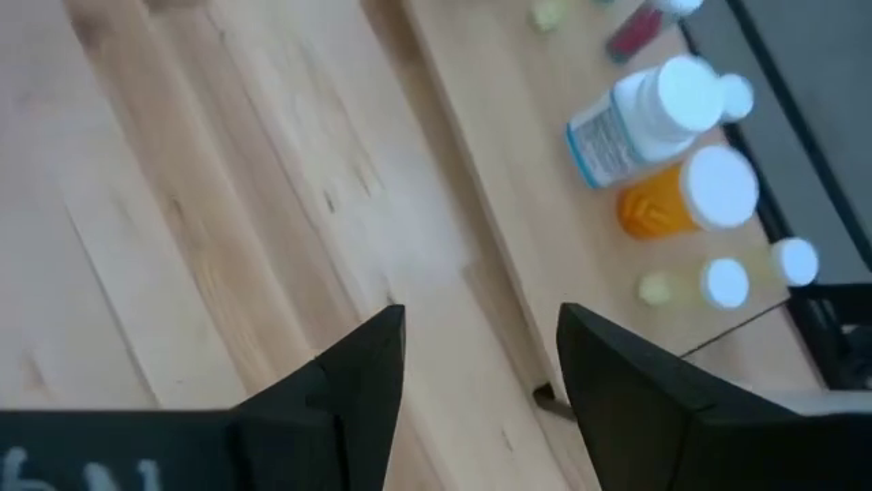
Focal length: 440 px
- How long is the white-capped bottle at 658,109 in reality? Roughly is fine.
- About 9 cm
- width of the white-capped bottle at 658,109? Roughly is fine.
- About 5 cm
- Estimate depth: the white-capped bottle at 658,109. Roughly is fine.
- About 21 cm
